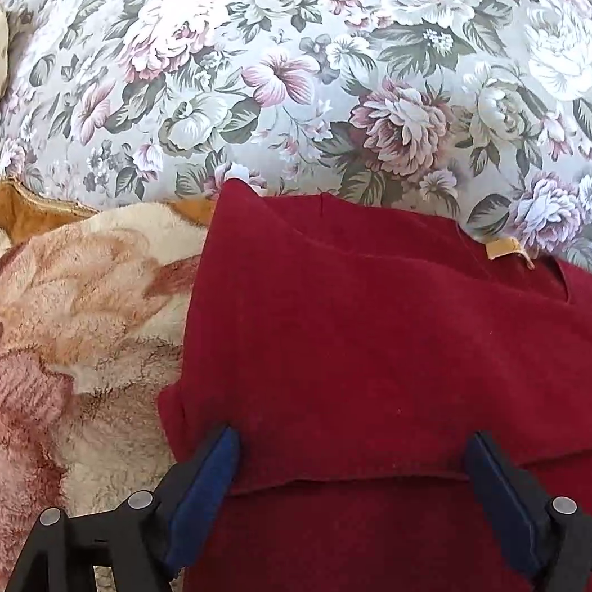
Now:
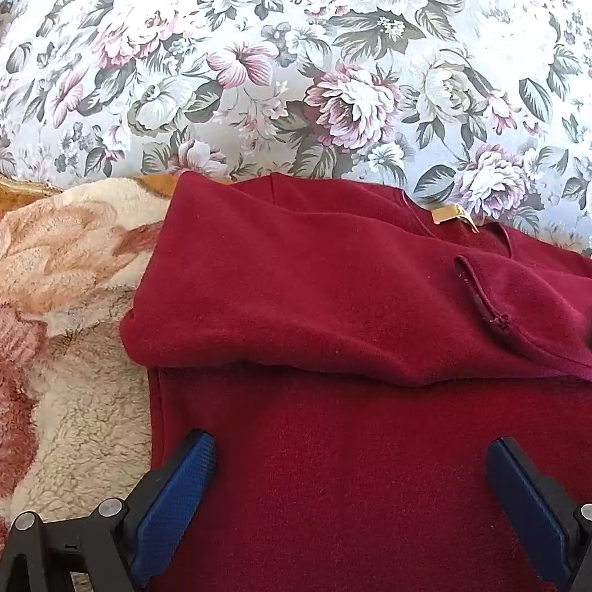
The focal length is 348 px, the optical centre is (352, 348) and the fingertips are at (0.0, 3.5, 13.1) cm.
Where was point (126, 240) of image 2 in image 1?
[159, 278]
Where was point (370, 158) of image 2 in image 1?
[421, 186]
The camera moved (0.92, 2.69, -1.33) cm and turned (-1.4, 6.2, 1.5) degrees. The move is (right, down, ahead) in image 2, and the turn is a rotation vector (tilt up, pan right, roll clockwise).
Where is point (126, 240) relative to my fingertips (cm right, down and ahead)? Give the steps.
Same point in image 1: (159, 278)
Lens distortion: too large to triangulate
Depth by eye ≈ 18.2 cm
Right of the camera ≈ -14.6 cm
Down from the camera ≈ -7.0 cm
From the fingertips = (right, down, depth) - fingertips = (-14.6, -7.0, 18.2) - (0.0, 3.5, 13.1) = (-14.6, -10.5, 5.1) cm
Between the fingers? no
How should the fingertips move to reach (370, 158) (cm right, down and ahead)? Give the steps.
Same point in image 1: (421, 186)
Lens distortion: too large to triangulate
Depth by eye ≈ 27.6 cm
Right of the camera ≈ 1.5 cm
Down from the camera ≈ -16.9 cm
From the fingertips = (right, down, depth) - fingertips = (1.5, -16.9, 27.6) - (0.0, 3.5, 13.1) = (1.5, -20.4, 14.5) cm
Between the fingers? no
